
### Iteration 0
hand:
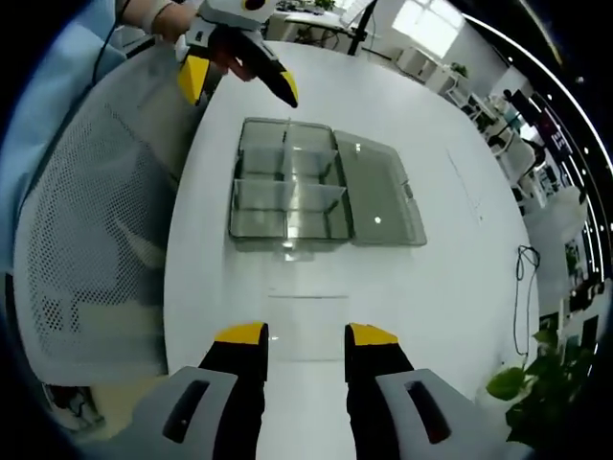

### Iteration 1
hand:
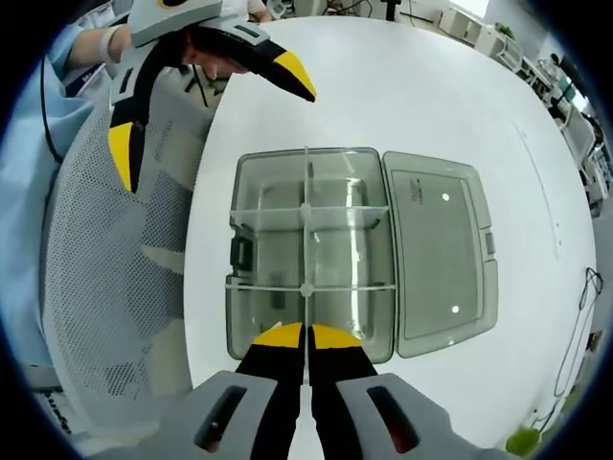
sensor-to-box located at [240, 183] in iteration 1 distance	152 mm.
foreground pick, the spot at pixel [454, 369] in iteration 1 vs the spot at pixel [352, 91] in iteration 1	The spot at pixel [454, 369] in iteration 1.
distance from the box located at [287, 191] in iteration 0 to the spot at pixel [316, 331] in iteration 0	145 mm.
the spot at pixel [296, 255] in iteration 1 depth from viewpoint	176 mm.
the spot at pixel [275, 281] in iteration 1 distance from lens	172 mm.
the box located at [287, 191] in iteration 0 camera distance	197 mm.
